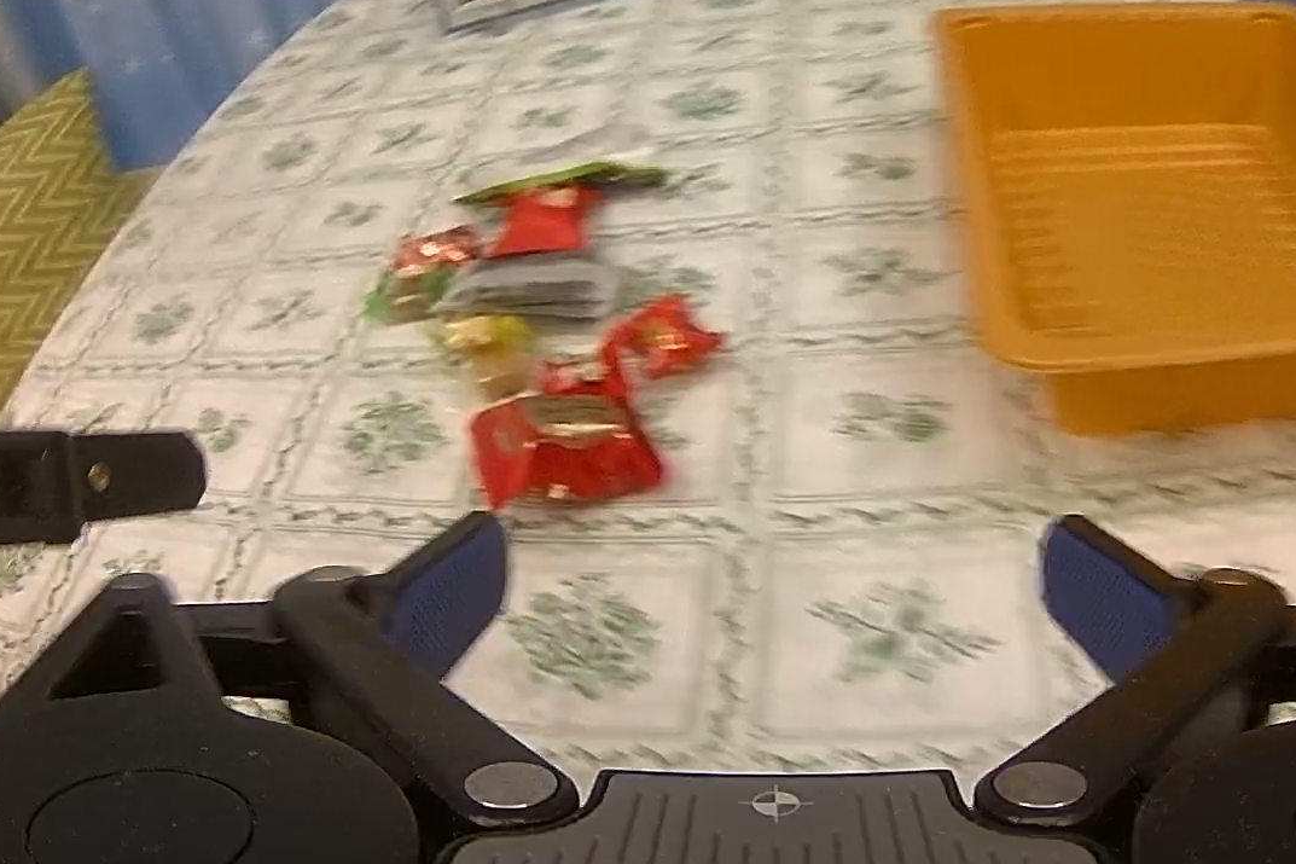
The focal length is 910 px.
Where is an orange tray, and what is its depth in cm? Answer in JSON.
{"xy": [1209, 221], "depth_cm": 39.5}
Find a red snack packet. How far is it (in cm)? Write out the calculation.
Position in the image: (538, 445)
Opposite edges: (563, 395), (569, 500)
Size in the image = sqrt((569 - 563)^2 + (500 - 395)^2) = 105 px
True size: about 3.7 cm
Distance = focal length * true size / size in the image = 910 * 3.7 / 105 = 32.1 cm
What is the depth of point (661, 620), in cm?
27.4
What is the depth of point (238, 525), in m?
0.32
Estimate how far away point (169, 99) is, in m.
1.11
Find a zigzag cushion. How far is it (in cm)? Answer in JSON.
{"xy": [1, 216], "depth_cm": 80.2}
